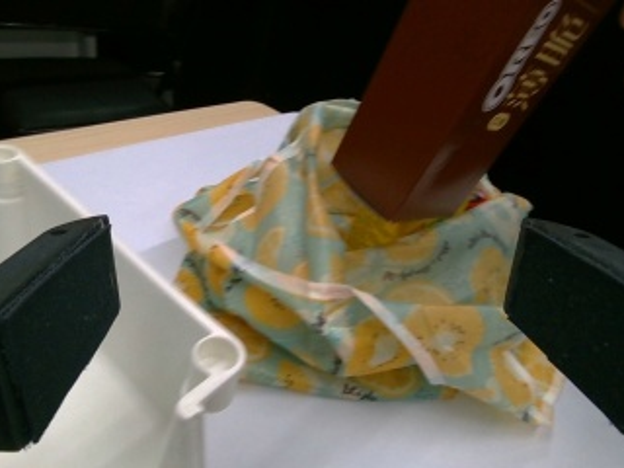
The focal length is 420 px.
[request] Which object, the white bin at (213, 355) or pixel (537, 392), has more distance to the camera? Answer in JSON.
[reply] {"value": "pixel (537, 392)"}
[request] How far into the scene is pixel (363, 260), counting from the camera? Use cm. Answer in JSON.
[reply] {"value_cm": 23.8}
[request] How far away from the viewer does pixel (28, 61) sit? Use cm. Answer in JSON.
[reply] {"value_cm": 105.1}
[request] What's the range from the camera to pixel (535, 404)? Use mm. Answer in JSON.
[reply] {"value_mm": 249}
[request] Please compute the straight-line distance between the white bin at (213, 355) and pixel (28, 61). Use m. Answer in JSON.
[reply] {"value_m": 1.243}
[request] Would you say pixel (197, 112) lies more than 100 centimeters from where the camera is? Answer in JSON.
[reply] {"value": false}
